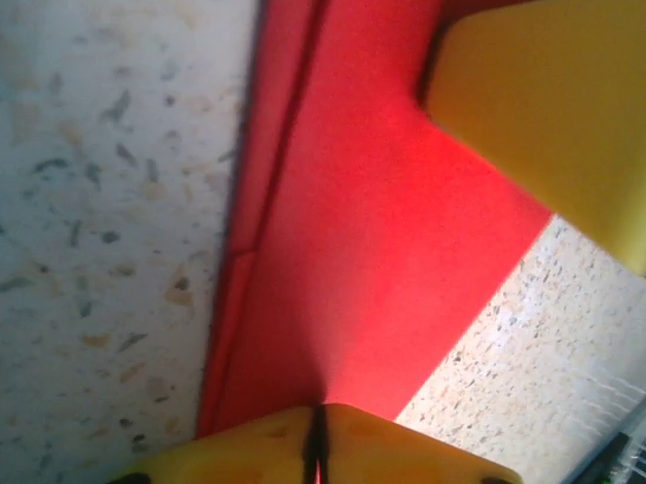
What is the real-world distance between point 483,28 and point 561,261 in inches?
4.37

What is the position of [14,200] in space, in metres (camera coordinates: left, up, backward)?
(0.030, 0.004, -0.044)

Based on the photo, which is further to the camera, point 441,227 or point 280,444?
point 441,227

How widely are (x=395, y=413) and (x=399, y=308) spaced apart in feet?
0.111

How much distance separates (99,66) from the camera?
0.045m

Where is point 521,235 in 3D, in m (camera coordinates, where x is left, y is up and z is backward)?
(-0.052, 0.002, -0.122)

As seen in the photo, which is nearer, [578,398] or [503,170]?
[503,170]

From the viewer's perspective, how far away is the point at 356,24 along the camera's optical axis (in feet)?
0.204

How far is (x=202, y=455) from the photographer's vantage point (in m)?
0.067

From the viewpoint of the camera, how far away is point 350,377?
9.5 centimetres

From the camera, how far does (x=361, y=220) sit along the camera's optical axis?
0.079m

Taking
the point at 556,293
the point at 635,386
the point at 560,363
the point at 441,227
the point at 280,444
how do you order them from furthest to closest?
the point at 635,386, the point at 560,363, the point at 556,293, the point at 441,227, the point at 280,444

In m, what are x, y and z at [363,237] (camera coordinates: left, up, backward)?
(-0.007, 0.001, -0.081)

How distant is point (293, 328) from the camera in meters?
0.078

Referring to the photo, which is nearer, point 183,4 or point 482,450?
point 183,4

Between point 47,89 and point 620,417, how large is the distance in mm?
503

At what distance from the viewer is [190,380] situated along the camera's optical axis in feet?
0.220

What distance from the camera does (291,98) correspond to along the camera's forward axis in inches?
2.39

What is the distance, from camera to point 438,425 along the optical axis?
138 millimetres

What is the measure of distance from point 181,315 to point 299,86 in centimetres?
3.4

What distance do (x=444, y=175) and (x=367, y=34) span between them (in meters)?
0.035

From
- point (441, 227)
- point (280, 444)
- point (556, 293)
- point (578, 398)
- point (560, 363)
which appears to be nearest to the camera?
point (280, 444)

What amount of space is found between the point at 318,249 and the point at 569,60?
4.2 cm
